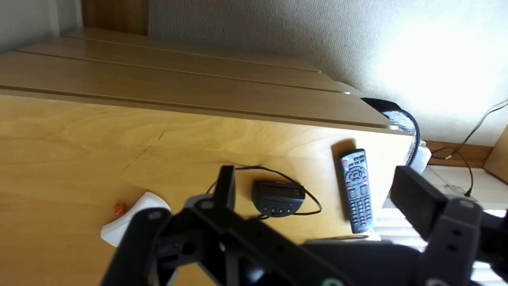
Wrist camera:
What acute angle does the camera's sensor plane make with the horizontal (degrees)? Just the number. 29
